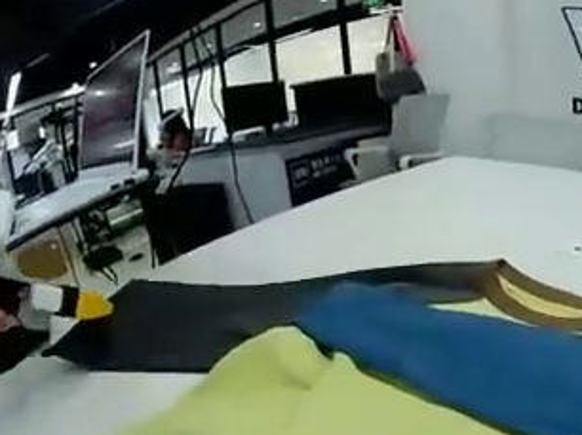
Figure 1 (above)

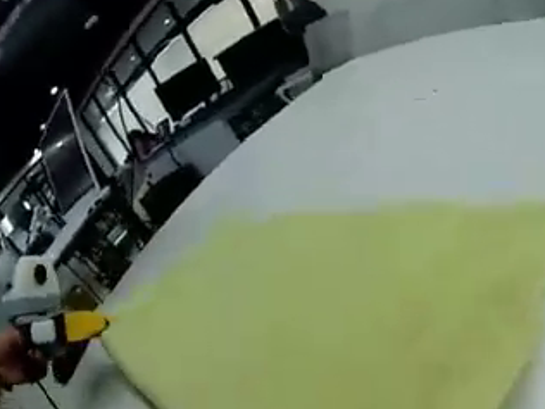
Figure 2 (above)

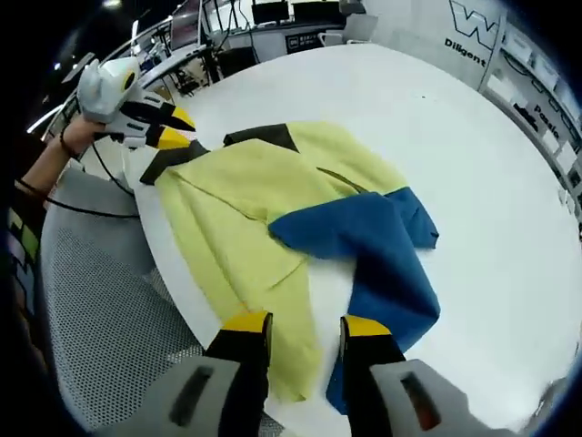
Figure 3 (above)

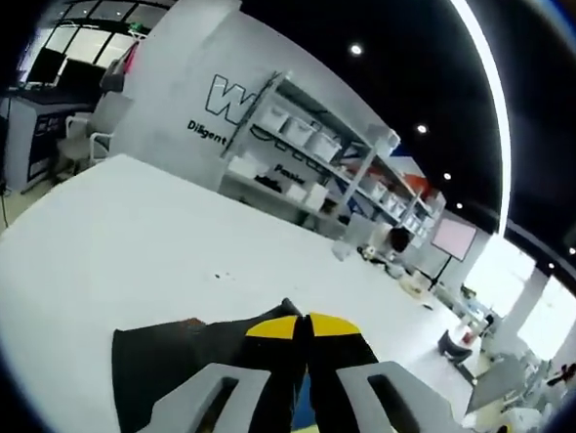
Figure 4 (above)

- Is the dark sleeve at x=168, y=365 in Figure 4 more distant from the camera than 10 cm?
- yes
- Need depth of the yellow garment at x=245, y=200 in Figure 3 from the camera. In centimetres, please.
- 19 cm
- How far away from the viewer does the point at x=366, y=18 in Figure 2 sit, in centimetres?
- 237 cm
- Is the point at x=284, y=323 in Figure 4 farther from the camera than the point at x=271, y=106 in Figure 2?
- no
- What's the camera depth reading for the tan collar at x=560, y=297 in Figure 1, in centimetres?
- 30 cm
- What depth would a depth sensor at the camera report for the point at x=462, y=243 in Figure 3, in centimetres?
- 17 cm
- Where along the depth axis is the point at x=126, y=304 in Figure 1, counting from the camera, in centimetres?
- 38 cm
